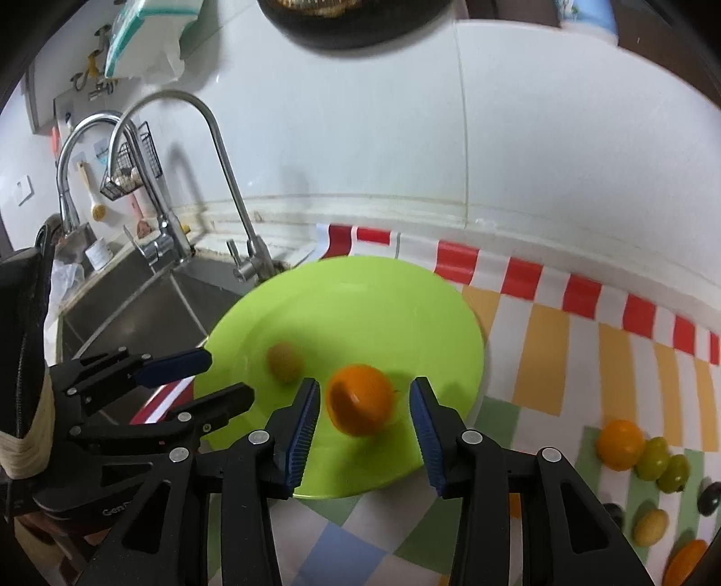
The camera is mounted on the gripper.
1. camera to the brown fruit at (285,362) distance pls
0.192 m
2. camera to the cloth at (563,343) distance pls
0.183 m
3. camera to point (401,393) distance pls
0.173 m
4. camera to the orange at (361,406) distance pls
0.136 m
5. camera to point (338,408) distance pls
0.140 m
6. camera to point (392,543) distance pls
0.108 m
